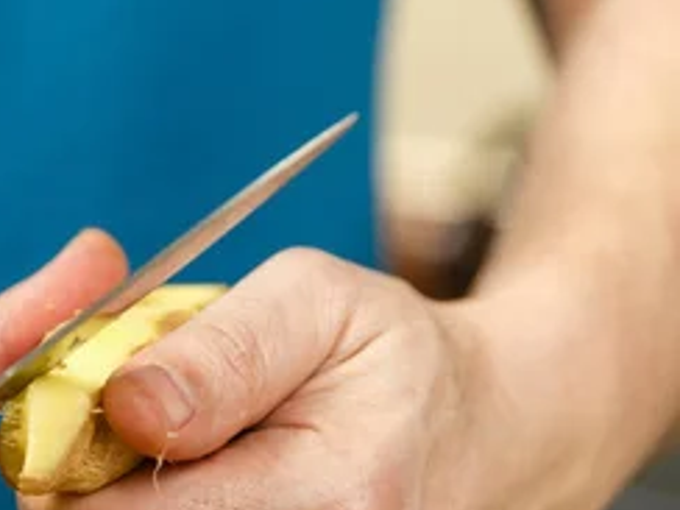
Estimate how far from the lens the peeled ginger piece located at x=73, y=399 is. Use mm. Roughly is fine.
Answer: 714 mm
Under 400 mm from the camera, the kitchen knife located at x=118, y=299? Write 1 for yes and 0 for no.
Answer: 0
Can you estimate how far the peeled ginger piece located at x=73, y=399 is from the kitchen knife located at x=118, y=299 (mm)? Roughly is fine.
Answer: 29 mm
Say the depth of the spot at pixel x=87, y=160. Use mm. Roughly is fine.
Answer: 911 mm
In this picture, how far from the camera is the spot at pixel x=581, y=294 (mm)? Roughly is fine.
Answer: 831 mm
